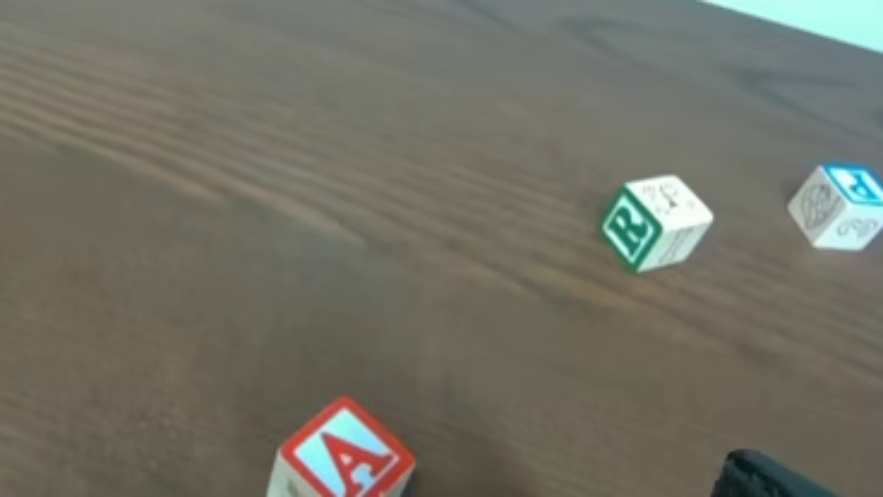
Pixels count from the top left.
What's the wooden letter block located at (x=843, y=205)'s width? -> 41 millimeters
I'd like the distance from the camera to the wooden letter block located at (x=843, y=205). -> 364 millimeters
